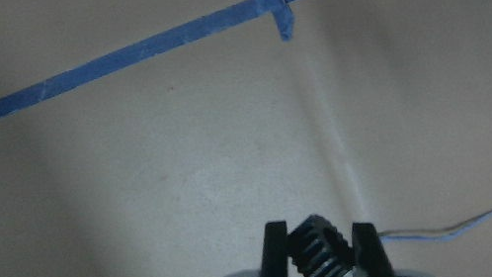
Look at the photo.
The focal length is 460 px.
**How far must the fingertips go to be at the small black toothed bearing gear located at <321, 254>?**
roughly 14 millimeters

